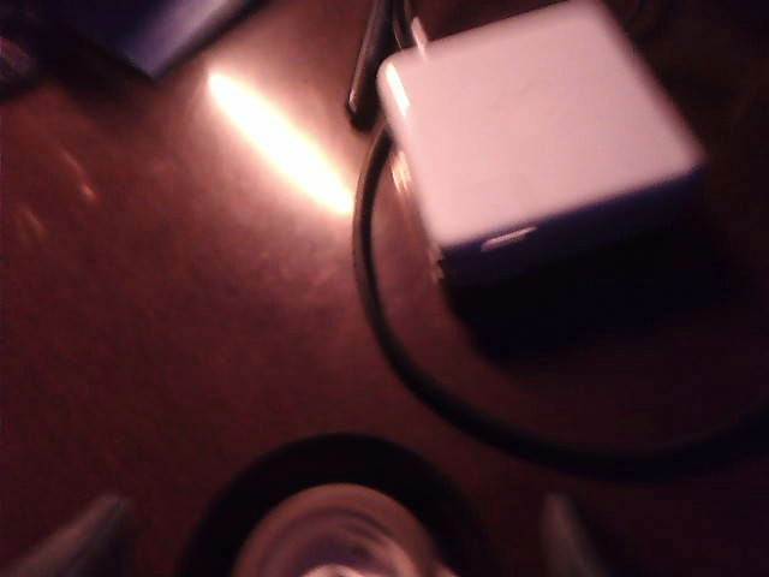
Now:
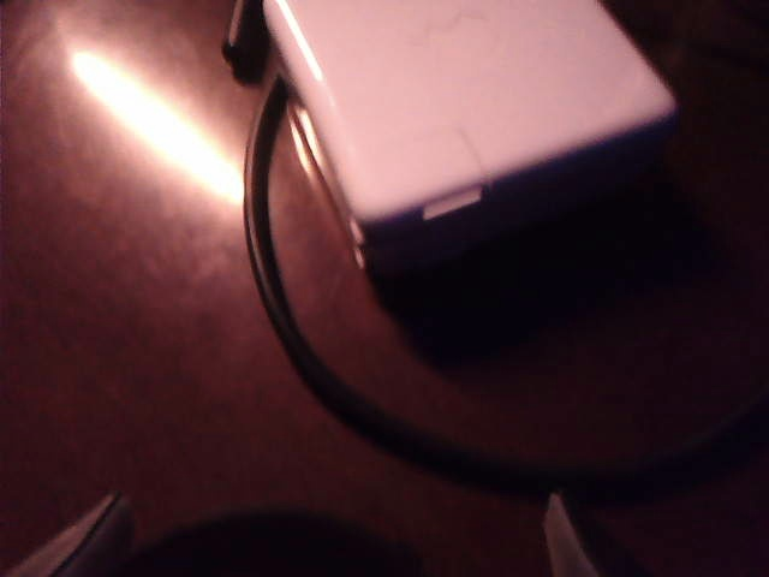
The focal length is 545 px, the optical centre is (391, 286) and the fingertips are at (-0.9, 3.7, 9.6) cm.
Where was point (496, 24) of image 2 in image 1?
[557, 94]
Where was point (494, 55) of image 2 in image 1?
[553, 119]
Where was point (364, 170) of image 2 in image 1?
[442, 207]
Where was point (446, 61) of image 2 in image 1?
[513, 123]
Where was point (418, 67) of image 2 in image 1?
[491, 127]
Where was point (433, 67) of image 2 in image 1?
[502, 128]
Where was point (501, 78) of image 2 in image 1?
[557, 138]
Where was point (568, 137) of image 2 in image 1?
[607, 187]
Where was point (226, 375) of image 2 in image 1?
[335, 356]
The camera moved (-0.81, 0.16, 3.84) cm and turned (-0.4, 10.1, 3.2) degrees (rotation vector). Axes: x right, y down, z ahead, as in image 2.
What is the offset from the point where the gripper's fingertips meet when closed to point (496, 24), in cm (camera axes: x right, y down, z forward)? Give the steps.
Same point in image 1: (557, 94)
Lens distortion: small
With the camera's turn undone = (557, 94) rotated by (0.4, -10.1, -3.2) degrees = (446, 90)
Disparity in y = 90 - 24 = 66 px
Pixels from centre = 90 - 286 = -196 px
Depth = (focal length · move down - pixels from centre · move ahead) / disparity = (545 · 0.16 - (-196) · 3.84) / 66 = (87.2 - (-752.64)) / 66 = 839.84 / 66 = 12.7 cm
Right of the camera = (x - centre x) · depth / focal length = (496 - 391) · 12.7 / 545 = 2.4 cm
Down from the camera = (y - centre y) · depth / focal length = (24 - 286) · 12.7 / 545 = -6.1 cm
Offset = (right, down, depth) - fingertips = (2.4, -6.1, 12.7) - (-0.9, 3.7, 9.6) = (3.3, -9.8, 3.1) cm
Between the fingers? no
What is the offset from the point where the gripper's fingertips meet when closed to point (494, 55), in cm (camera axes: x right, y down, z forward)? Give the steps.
Same point in image 1: (553, 119)
Lens distortion: small
With the camera's turn undone = (553, 119) rotated by (0.4, -10.1, -3.2) degrees = (444, 115)
Disparity in y = 115 - 55 = 60 px
Pixels from centre = 115 - 286 = -171 px
Depth = (focal length · move down - pixels from centre · move ahead) / disparity = (545 · 0.16 - (-171) · 3.84) / 60 = (87.2 - (-656.64)) / 60 = 743.84 / 60 = 12.4 cm
Right of the camera = (x - centre x) · depth / focal length = (494 - 391) · 12.4 / 545 = 2.3 cm
Down from the camera = (y - centre y) · depth / focal length = (55 - 286) · 12.4 / 545 = -5.3 cm
Offset = (right, down, depth) - fingertips = (2.3, -5.3, 12.4) - (-0.9, 3.7, 9.6) = (3.2, -9.0, 2.8) cm
Between the fingers? no
